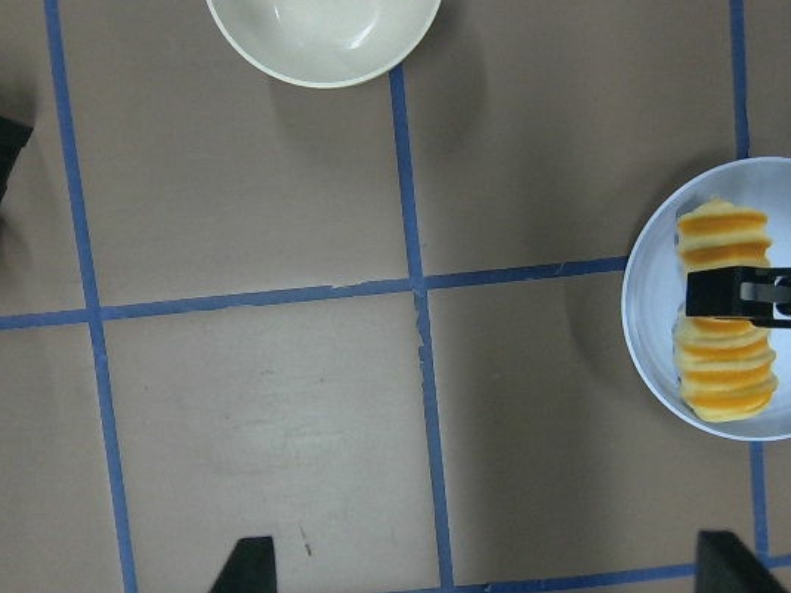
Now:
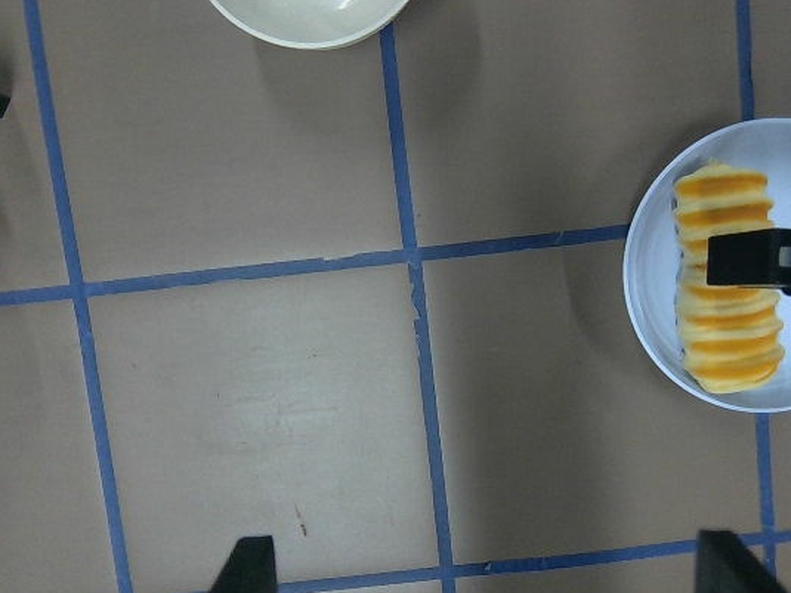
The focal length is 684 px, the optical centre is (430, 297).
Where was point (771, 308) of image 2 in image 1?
[763, 340]
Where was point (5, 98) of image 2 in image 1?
[28, 128]
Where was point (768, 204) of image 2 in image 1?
[766, 243]
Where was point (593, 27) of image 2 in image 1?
[595, 67]
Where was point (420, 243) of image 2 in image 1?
[425, 272]
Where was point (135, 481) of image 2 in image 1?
[145, 500]
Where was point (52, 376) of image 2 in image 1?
[67, 397]
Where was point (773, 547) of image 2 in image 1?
hidden
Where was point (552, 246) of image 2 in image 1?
[553, 277]
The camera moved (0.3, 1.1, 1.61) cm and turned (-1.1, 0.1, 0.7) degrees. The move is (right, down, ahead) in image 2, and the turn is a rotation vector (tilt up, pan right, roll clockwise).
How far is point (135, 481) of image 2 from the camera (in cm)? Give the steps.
In image 1: (145, 500)
Lens distortion: small
Corrected for the turn = (145, 500) rotated by (1.1, -0.1, -0.7) degrees = (148, 489)
Parallax in x = 148 - 135 = 13 px
Pixels from centre = 148 - 430 = -282 px
Depth = (focal length * move right - pixels from centre * move ahead) / parallax = (684 * 0.3 - (-282) * 1.61) / 13 = (205.2 - (-454.02)) / 13 = 659.22 / 13 = 50.7 cm
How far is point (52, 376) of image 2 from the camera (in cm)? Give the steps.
In image 1: (67, 397)
Lens distortion: small
Corrected for the turn = (67, 397) rotated by (1.1, -0.1, -0.7) degrees = (68, 388)
Parallax in x = 68 - 52 = 16 px
Pixels from centre = 68 - 430 = -362 px
Depth = (focal length * move right - pixels from centre * move ahead) / parallax = (684 * 0.3 - (-362) * 1.61) / 16 = (205.2 - (-582.82)) / 16 = 788.02 / 16 = 49.3 cm
